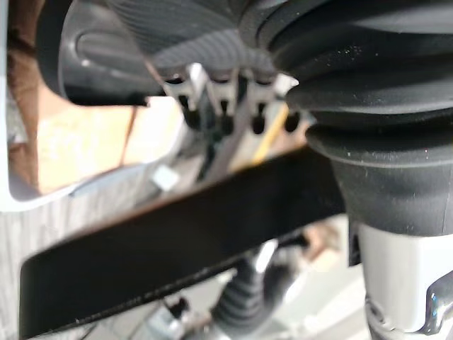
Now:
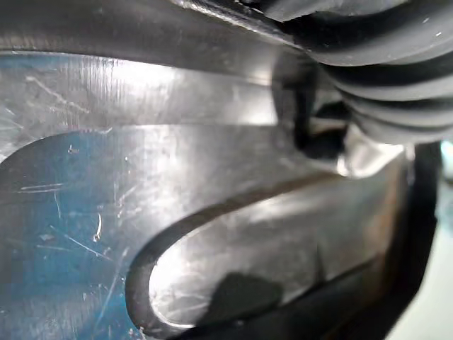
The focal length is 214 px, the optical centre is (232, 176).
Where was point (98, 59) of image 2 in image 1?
out of view
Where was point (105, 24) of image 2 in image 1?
out of view
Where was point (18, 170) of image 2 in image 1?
out of view
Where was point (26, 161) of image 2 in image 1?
out of view
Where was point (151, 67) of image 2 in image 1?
out of view
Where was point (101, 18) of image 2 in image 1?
out of view
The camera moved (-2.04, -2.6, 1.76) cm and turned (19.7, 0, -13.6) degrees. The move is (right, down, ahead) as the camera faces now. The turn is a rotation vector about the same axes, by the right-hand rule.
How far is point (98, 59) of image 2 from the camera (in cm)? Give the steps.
In image 1: out of view, so can't triangulate
Depth ≈ 6.0 cm
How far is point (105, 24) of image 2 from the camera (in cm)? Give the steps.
In image 1: out of view, so can't triangulate
Depth ≈ 5.4 cm
